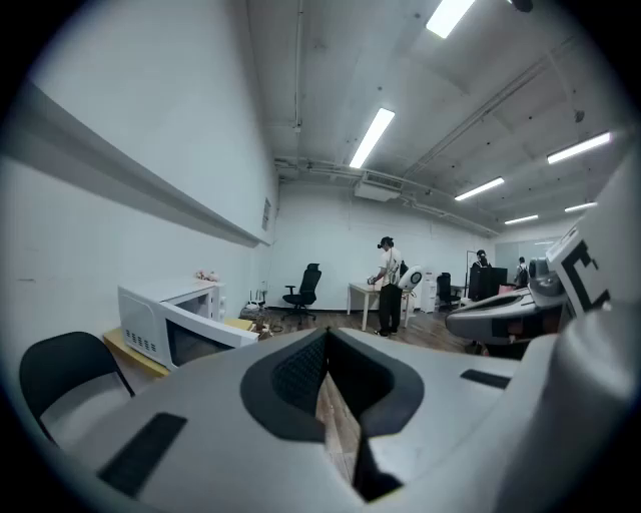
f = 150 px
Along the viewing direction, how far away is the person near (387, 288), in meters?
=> 2.422
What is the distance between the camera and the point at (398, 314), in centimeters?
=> 238.7
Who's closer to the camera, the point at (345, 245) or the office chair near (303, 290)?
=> office chair near (303, 290)
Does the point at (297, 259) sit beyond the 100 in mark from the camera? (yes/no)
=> yes
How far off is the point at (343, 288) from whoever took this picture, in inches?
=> 141.2
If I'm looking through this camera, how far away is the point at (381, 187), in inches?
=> 122.2
